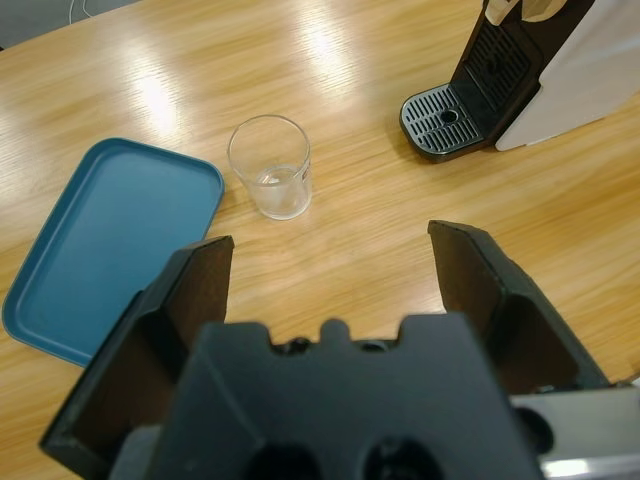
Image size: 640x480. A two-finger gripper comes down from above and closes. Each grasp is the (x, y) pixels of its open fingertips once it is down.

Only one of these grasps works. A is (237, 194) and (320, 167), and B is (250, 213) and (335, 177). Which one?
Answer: A

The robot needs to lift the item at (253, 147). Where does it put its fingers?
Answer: [[226, 172], [316, 148]]

